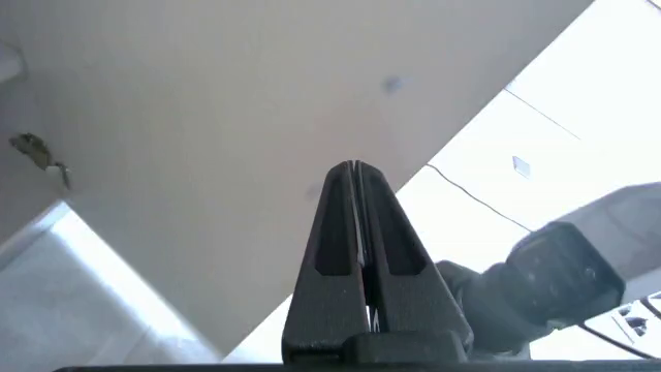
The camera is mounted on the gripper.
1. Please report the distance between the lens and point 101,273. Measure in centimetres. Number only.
62.3
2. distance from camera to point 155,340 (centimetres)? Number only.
60.6
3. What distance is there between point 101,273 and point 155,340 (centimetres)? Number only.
16.3
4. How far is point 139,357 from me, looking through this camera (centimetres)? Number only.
57.9
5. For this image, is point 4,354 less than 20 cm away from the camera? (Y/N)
N
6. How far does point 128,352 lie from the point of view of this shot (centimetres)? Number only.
57.6
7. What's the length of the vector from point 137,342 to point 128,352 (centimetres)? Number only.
2.0
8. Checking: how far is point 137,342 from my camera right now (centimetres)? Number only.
59.1
